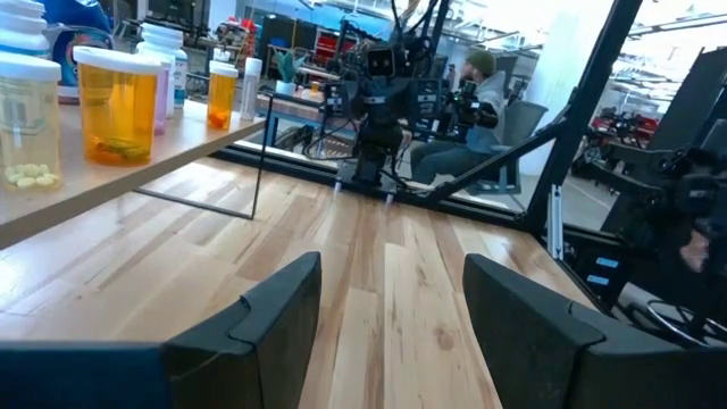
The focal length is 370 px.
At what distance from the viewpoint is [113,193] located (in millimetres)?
217

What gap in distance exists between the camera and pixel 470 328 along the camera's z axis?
1.373 feet

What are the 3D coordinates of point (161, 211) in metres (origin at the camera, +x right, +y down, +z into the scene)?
(-0.277, 0.006, 0.497)

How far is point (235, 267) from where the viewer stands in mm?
421

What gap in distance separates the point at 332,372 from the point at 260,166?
0.457 meters

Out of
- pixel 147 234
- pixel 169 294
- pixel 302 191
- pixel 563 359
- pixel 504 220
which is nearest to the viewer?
pixel 563 359

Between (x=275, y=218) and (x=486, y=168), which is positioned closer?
(x=275, y=218)

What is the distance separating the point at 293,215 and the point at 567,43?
168.93 inches

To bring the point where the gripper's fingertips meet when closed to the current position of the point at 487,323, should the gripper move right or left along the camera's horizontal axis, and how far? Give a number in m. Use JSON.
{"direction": "right", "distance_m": 0.020}

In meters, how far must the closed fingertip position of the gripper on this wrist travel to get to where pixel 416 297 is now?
0.359

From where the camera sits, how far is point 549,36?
398.9cm

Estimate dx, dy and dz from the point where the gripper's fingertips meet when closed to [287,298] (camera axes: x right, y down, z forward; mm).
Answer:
(-26, -1, -35)

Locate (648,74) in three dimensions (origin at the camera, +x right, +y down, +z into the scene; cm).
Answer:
(322.5, -152.4, 415.8)

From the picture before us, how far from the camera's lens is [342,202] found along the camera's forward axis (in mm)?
691

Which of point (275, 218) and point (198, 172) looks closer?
point (275, 218)

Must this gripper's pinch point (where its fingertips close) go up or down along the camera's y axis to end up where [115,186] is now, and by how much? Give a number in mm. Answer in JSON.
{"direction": "up", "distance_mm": 32}

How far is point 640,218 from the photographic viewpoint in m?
0.778

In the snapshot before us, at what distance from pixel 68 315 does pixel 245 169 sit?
46.4 centimetres

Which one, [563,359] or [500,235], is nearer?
[563,359]

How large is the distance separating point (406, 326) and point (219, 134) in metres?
0.277

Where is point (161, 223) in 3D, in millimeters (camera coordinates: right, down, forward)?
(-263, 20, 472)

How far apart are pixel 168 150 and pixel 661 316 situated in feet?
9.567

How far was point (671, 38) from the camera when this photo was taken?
13.239 feet

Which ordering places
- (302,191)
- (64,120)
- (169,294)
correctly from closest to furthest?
(64,120) → (169,294) → (302,191)

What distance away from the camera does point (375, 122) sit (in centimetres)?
71.5

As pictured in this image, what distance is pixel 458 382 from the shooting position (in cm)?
33.8

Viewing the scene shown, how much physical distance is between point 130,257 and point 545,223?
728 mm
